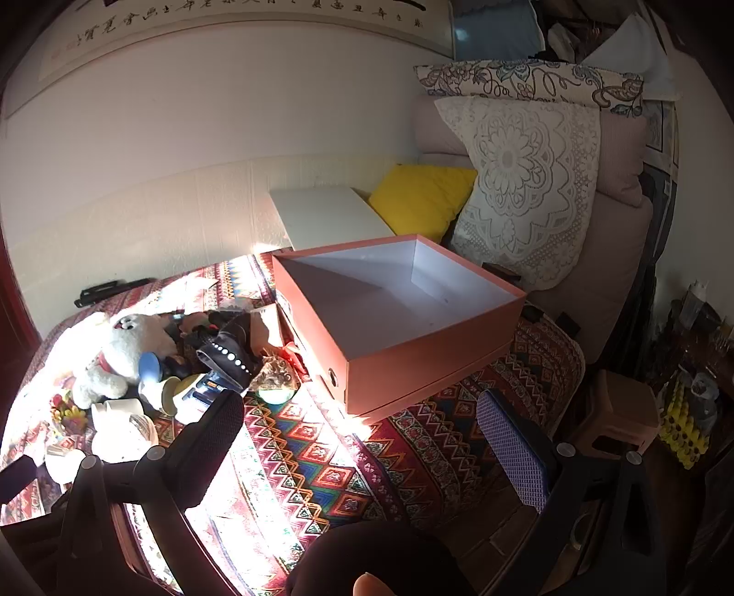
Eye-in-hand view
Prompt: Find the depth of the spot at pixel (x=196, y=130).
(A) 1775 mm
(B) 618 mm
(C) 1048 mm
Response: B

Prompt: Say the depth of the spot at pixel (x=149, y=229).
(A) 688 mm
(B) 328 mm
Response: A

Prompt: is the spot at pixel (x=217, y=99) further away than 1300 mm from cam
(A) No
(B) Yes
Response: A

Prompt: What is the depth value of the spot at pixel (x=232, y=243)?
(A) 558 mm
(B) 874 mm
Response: B

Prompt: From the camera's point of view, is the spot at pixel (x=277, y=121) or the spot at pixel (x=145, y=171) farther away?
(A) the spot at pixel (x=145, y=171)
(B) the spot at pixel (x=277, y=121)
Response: B

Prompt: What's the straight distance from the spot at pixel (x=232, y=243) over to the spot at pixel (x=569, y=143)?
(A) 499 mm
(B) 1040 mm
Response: B

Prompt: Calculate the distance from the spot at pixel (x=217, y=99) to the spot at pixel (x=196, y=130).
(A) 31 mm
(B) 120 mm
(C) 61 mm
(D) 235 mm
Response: B

